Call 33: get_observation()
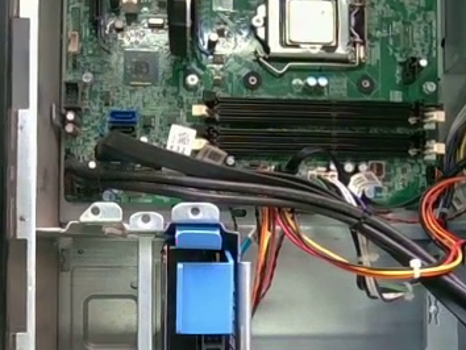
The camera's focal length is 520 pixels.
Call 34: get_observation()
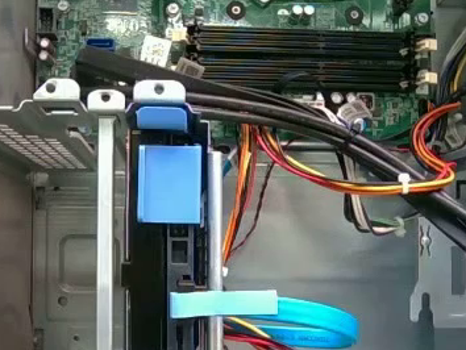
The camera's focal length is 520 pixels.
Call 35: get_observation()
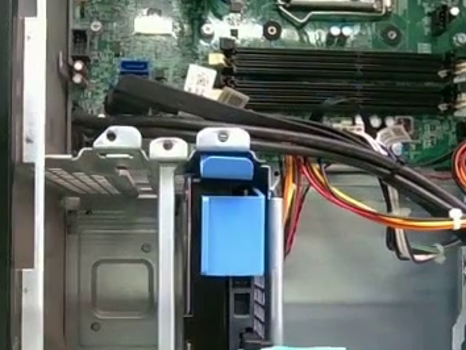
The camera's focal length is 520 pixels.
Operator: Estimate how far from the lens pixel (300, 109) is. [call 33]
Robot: 34.1 centimeters.
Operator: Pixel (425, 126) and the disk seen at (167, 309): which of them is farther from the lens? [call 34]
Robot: Pixel (425, 126).
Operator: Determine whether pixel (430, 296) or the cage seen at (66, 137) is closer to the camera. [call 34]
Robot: The cage seen at (66, 137).
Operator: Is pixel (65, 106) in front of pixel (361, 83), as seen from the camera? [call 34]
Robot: Yes.
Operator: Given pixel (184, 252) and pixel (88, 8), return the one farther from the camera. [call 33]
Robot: Pixel (88, 8).
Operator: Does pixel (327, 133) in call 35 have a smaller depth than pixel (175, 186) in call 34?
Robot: No.
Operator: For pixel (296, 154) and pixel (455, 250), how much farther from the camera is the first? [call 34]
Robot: 5.4 centimeters.
